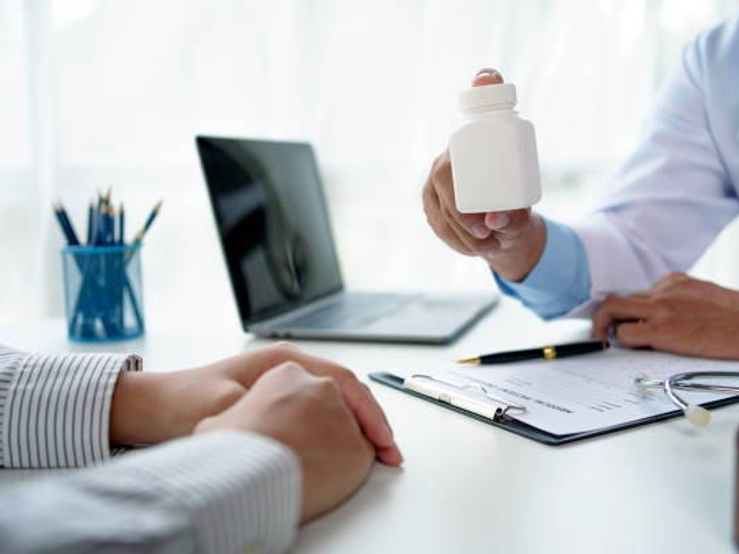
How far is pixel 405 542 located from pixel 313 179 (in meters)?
1.06

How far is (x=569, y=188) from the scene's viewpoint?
1.67 metres

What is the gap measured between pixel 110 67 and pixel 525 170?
3.63 feet

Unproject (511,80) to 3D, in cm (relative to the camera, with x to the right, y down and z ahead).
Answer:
(32, -44, 156)

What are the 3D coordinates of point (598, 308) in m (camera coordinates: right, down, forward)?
(0.31, 0.04, 0.95)

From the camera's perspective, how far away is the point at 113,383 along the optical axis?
54 centimetres

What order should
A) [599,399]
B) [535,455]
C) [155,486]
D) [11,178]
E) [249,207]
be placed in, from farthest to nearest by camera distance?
[11,178] > [249,207] > [599,399] > [535,455] > [155,486]

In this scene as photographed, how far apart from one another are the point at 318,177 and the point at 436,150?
12.5 inches

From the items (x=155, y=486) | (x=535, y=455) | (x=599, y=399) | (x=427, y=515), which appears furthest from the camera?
(x=599, y=399)

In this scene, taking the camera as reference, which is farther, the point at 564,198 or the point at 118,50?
the point at 564,198

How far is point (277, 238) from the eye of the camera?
3.74 feet

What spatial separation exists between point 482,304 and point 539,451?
2.16ft

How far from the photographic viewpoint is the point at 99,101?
1.42 metres

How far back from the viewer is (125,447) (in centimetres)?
54

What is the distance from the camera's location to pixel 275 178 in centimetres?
120

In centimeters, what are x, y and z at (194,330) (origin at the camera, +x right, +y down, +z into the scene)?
(-26, 8, 106)

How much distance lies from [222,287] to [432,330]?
782 mm

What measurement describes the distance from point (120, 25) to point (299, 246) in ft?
2.07

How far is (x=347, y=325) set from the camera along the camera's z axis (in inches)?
39.3

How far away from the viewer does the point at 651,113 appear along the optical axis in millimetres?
1203

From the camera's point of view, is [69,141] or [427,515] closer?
[427,515]

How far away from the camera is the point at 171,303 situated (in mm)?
1554
